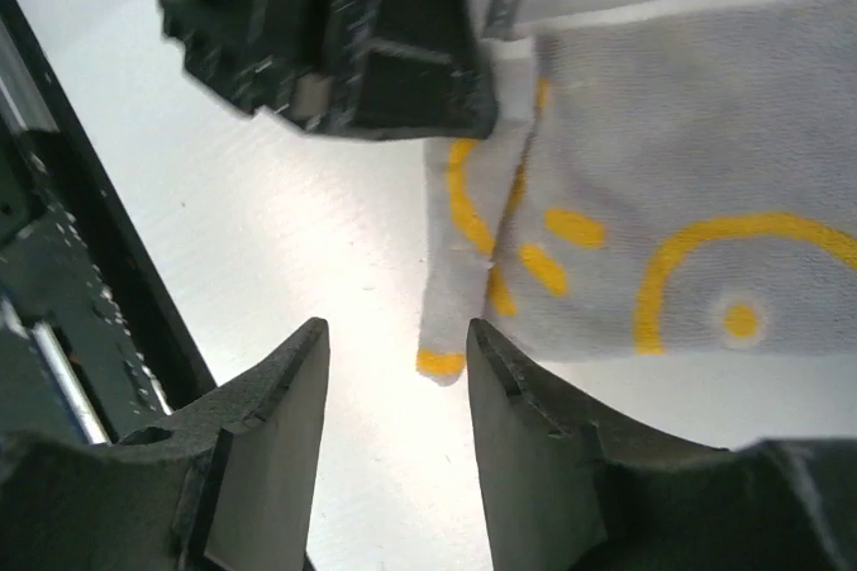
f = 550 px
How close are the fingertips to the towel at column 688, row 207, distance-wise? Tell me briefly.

About 11.2 centimeters.

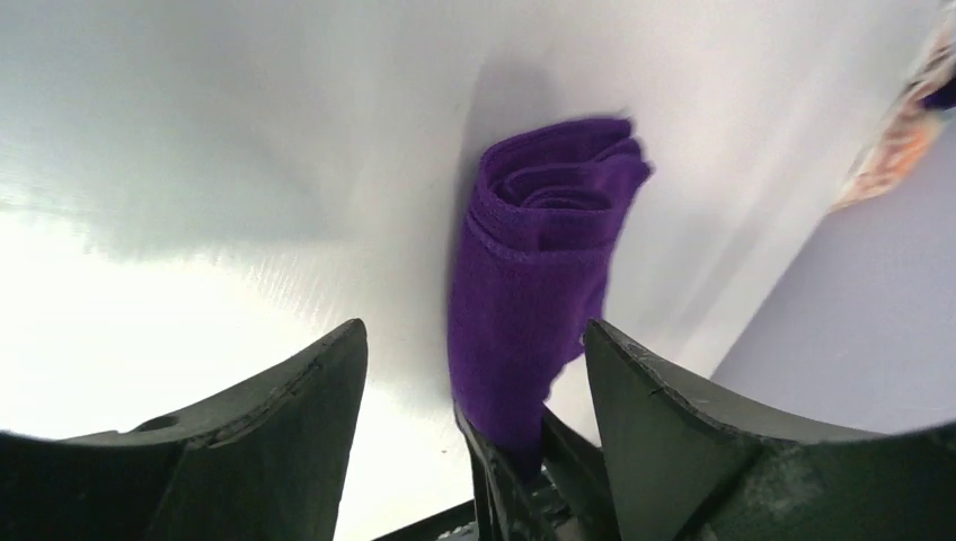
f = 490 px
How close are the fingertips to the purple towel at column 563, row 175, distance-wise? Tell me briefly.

About 8.7 centimeters.

